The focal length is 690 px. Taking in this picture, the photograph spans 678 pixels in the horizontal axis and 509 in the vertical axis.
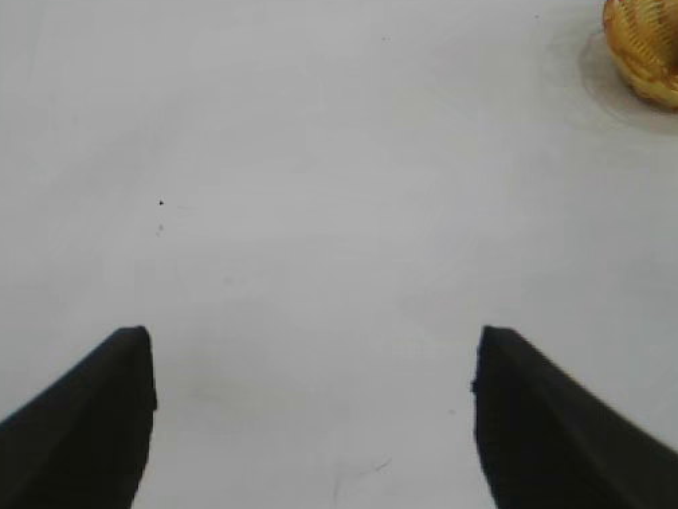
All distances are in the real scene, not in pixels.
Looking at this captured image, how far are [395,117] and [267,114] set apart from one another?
0.309 feet

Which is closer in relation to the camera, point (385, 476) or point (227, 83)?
point (385, 476)

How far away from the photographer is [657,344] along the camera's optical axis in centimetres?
40.3

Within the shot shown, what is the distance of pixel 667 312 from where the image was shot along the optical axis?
1.358 feet

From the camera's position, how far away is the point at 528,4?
569mm

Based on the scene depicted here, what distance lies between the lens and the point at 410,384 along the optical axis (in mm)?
393

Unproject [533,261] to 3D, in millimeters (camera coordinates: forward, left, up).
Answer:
(435, -120, -4)

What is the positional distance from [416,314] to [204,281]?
132mm

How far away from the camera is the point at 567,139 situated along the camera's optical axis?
48.8cm

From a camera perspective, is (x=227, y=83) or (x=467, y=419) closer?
(x=467, y=419)

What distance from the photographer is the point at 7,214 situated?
464mm

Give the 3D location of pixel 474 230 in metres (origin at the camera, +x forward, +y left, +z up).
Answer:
(0.449, -0.087, 0.016)

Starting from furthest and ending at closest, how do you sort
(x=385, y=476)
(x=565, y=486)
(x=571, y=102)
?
(x=571, y=102)
(x=385, y=476)
(x=565, y=486)

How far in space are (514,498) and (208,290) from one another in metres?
0.339

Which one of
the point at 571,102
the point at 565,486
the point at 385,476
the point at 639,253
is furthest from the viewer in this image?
the point at 571,102

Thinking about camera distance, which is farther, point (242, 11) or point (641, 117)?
point (242, 11)

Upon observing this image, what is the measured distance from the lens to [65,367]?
404 mm

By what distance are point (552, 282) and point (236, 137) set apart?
237 millimetres

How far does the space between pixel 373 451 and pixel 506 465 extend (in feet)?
0.897

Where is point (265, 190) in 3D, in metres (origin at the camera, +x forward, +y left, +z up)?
(0.471, 0.051, 0.044)

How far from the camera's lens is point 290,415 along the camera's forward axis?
385 mm

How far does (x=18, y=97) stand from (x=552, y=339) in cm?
42.4

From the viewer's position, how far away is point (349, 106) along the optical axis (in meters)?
0.511
